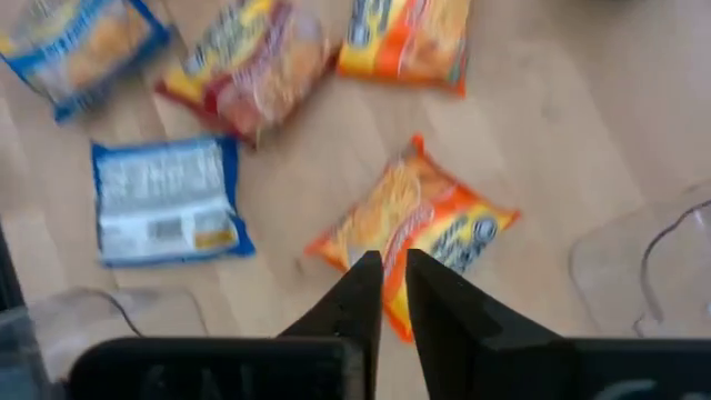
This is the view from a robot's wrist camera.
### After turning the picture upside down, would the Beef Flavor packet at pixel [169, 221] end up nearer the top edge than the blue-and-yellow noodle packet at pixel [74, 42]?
yes

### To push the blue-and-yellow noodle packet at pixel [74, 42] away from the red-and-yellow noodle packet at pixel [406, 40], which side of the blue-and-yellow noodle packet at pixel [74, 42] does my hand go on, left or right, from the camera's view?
right

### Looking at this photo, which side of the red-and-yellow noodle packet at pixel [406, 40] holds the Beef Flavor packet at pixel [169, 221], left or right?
left

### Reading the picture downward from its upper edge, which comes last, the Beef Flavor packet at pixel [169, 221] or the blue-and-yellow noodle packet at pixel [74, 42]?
the Beef Flavor packet

